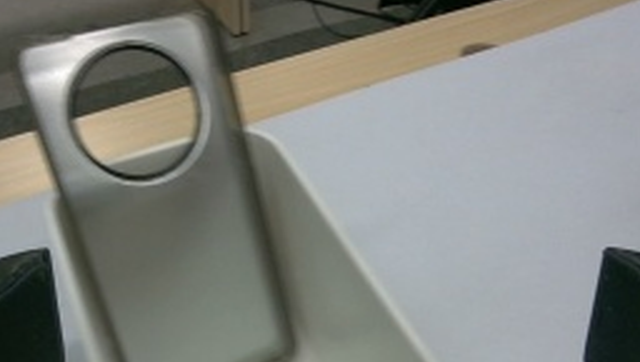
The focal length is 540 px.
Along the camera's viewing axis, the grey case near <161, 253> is 8.7 inches out.
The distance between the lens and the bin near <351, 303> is 8.0 inches.
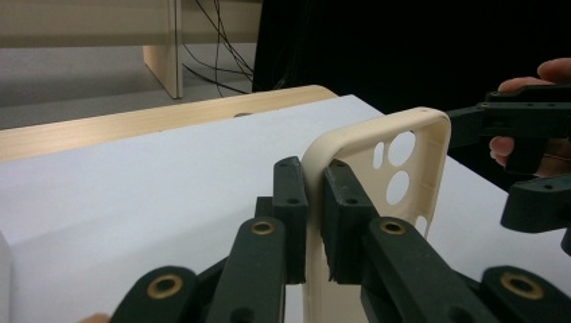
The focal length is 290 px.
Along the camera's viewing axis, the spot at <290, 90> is 24.7 inches out.
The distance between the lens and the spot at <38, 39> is 49.2 inches.
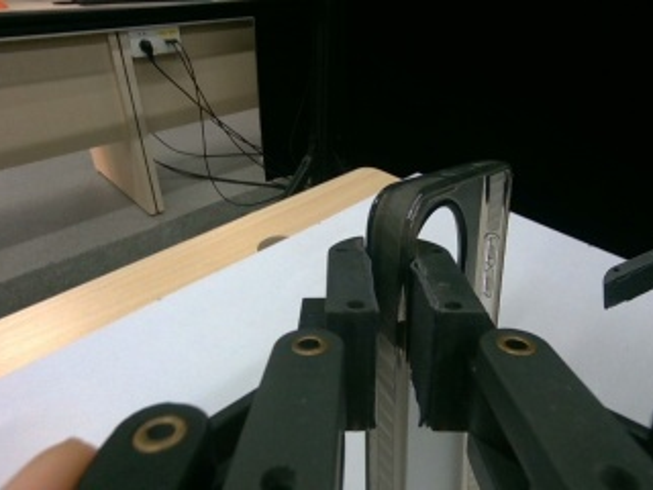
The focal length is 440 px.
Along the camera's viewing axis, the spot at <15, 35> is 35.7 inches out.
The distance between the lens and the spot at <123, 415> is 12.5 inches.
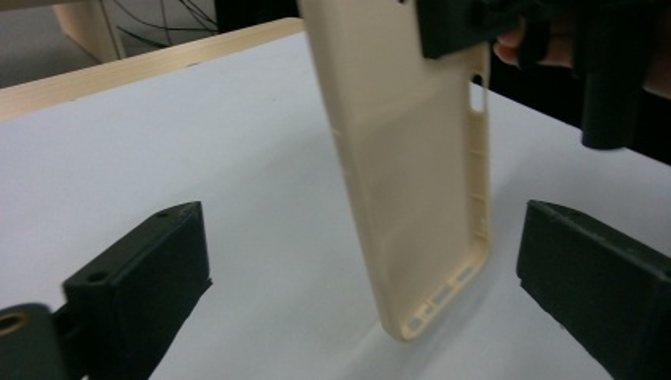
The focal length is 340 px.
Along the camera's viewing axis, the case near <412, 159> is 5.7 inches out.
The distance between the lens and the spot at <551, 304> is 3.3 inches.
